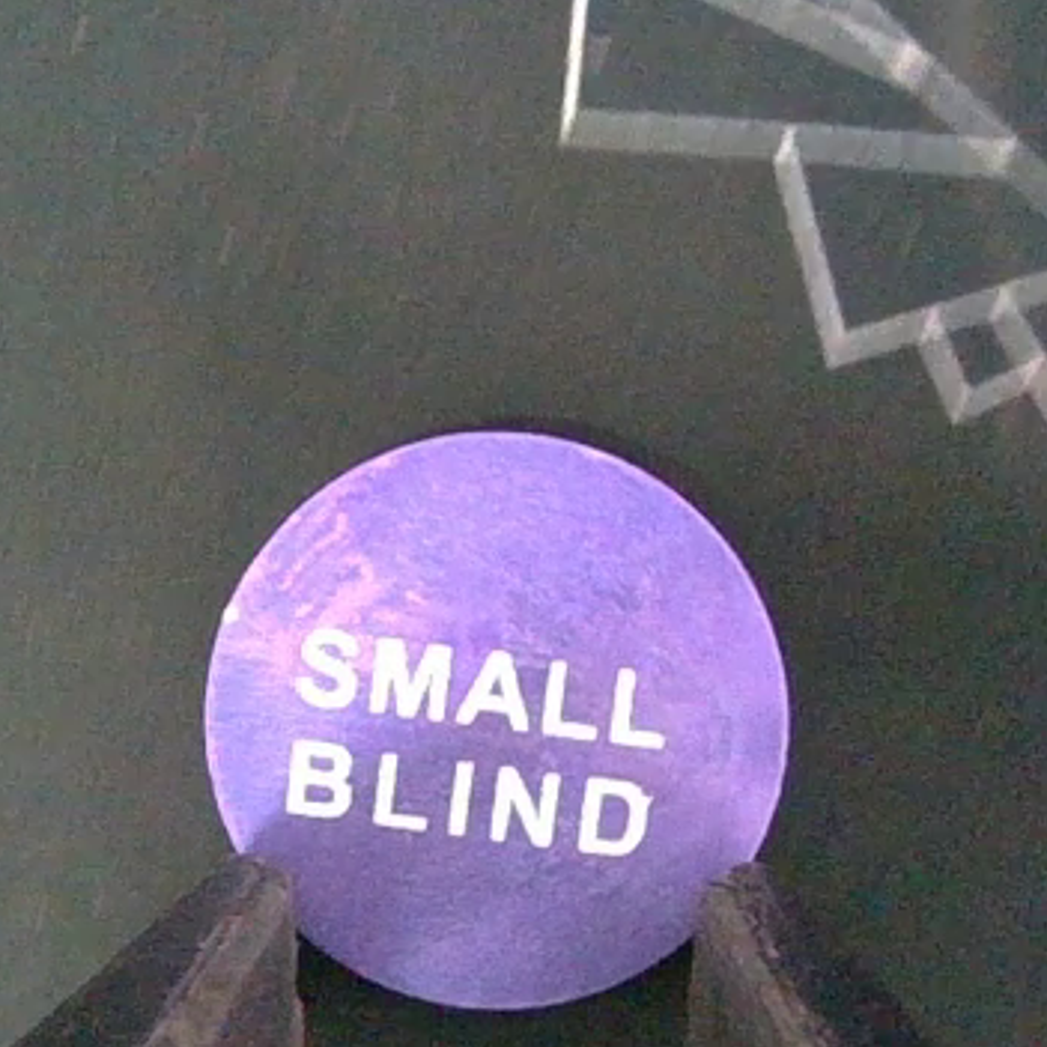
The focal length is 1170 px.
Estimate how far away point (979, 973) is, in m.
0.10
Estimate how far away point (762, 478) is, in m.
0.10
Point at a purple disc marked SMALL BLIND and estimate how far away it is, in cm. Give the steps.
Pixel: (502, 702)
Edges: (207, 720), (785, 720)
Apparent size = 785 - 207 = 578 px
Physical size ≈ 4.5 cm
Depth = focal length · physical size / apparent size = 1170 · 4.5 / 578 = 9.1 cm
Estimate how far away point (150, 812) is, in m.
0.10
